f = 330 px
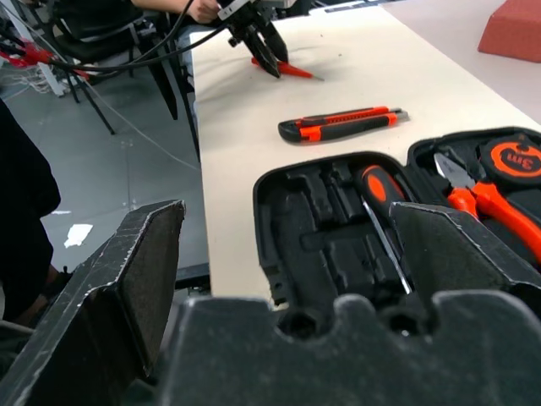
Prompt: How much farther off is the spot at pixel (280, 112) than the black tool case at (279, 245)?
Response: 146 mm

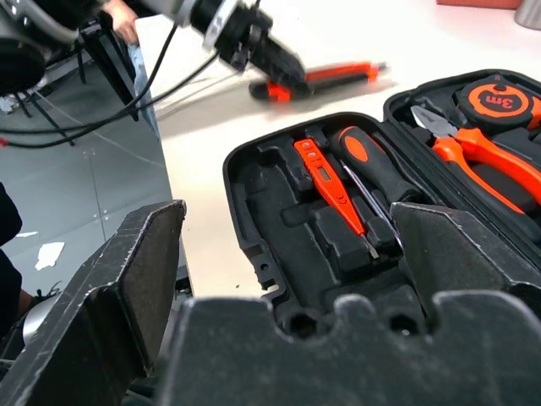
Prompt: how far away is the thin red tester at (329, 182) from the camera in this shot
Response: 254 mm

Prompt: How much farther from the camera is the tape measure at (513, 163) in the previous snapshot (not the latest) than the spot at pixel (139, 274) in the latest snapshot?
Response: 228 mm

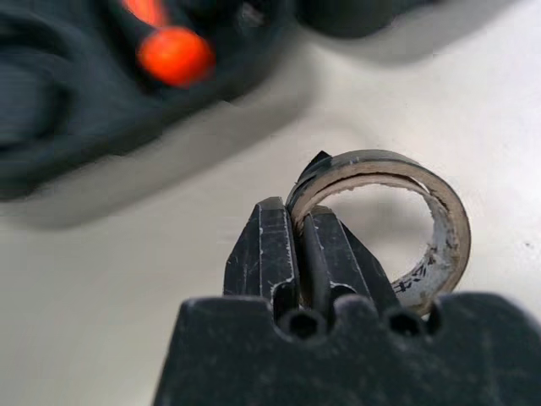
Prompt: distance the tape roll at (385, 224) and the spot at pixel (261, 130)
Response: 57 mm

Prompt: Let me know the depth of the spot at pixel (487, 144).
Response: 136 mm

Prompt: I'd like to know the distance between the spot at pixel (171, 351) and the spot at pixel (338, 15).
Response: 135 mm

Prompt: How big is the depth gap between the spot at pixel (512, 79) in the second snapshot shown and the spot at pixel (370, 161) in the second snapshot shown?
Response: 39 mm

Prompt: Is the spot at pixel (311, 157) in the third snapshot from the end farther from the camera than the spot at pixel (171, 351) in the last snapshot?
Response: Yes

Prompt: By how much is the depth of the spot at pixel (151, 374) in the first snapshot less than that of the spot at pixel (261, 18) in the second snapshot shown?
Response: 240 mm

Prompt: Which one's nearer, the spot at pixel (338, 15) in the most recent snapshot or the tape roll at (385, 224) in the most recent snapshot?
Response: The tape roll at (385, 224) in the most recent snapshot

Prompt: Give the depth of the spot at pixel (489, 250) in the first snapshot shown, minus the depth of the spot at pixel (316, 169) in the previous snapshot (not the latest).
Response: -200 mm

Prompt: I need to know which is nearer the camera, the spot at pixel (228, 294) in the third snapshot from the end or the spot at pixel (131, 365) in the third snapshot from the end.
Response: The spot at pixel (131, 365) in the third snapshot from the end

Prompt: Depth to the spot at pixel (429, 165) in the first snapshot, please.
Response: 317 mm

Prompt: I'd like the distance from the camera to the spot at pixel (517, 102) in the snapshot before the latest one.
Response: 276 mm

